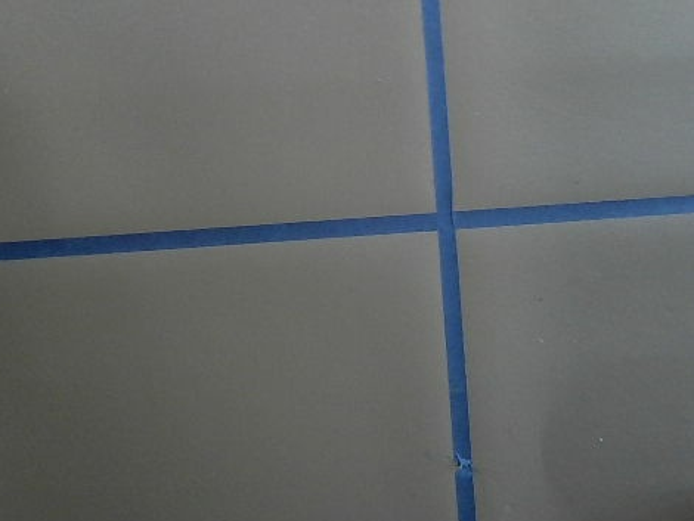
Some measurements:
i need the depth for the surface at (448, 292) -> Close to 14.7in.
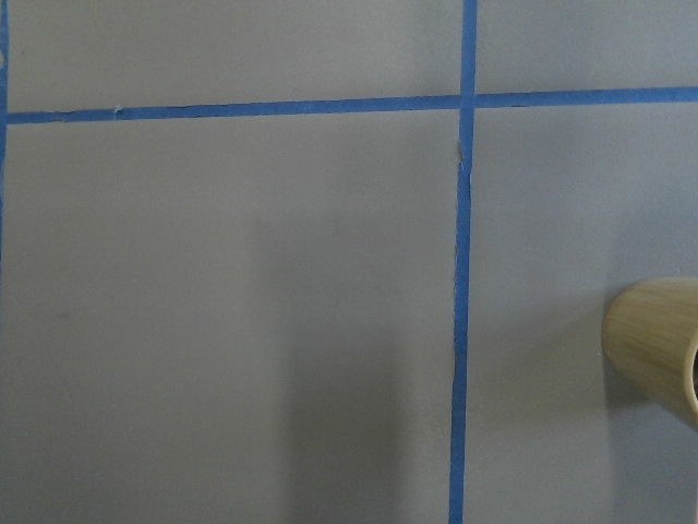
i need the depth for the surface at (563, 507) -> Close to 13.9in.
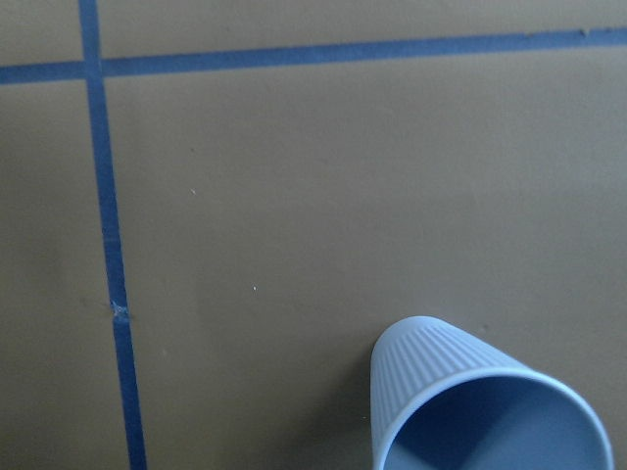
i need the depth for the surface at (430, 255) -> Close to 10.1in.
